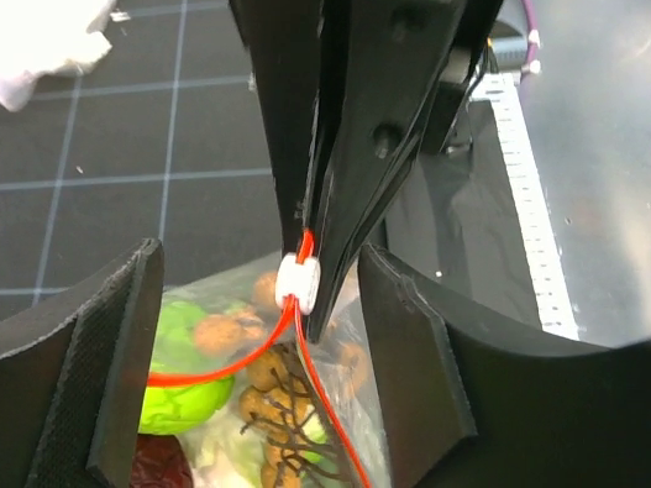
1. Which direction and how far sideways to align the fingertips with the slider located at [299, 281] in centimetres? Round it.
1 cm right
